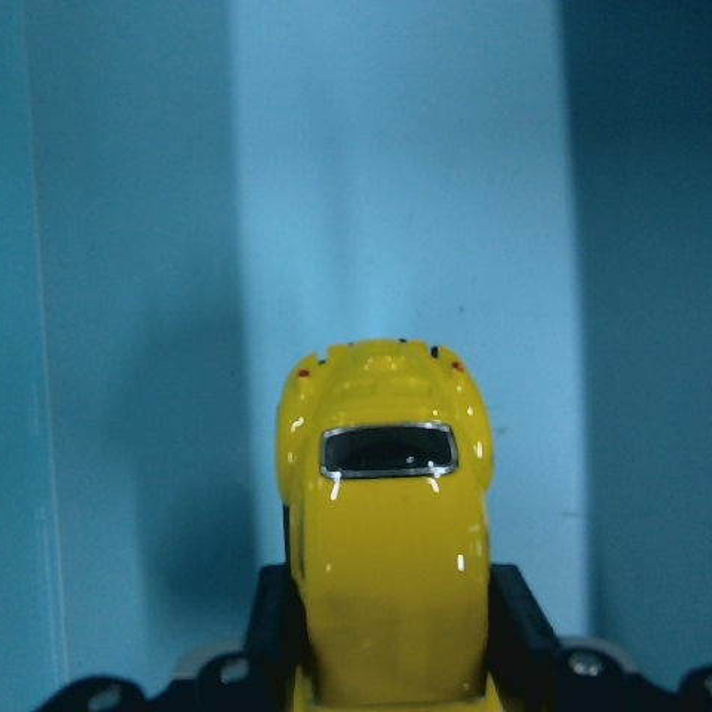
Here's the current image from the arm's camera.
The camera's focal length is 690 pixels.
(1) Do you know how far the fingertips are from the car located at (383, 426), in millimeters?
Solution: 51 mm
